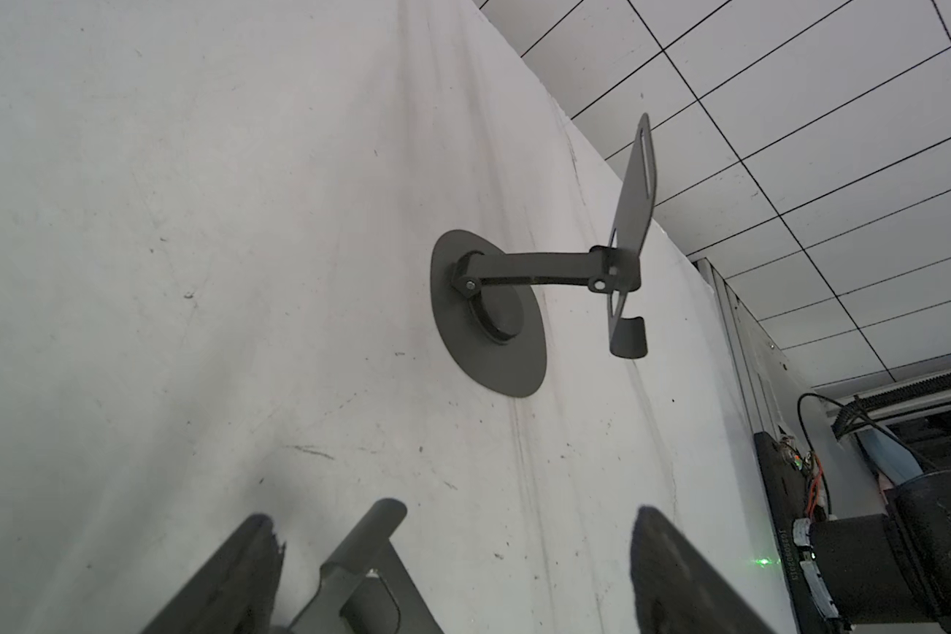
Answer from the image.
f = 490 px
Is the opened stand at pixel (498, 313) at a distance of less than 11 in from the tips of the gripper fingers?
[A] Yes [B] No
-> [A]
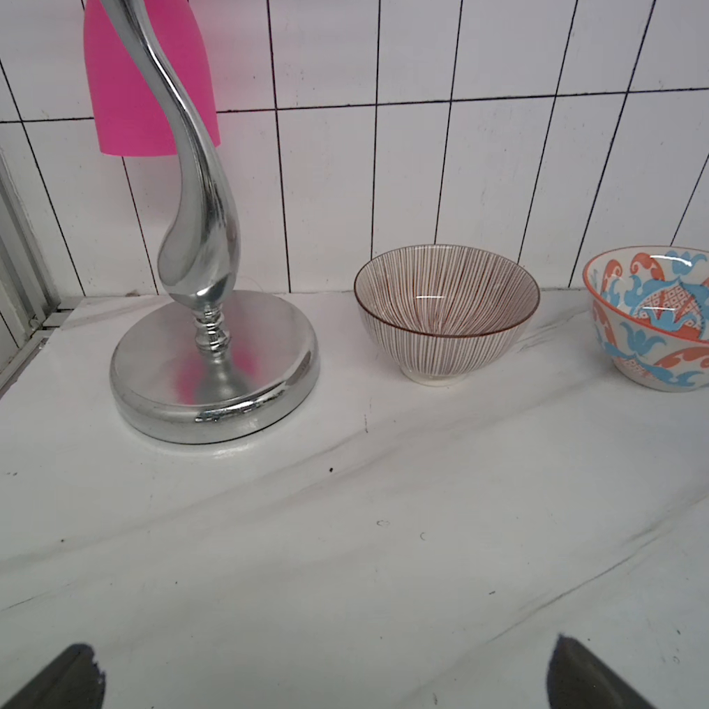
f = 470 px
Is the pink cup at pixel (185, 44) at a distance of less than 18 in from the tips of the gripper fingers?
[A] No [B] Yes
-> [B]
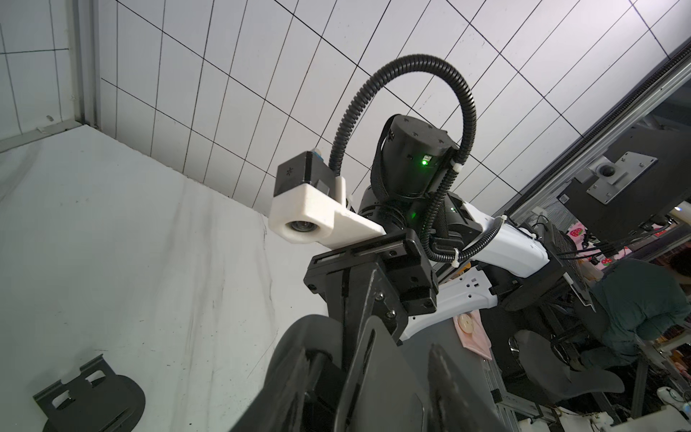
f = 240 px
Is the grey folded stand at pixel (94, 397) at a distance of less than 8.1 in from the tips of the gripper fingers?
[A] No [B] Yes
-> [A]
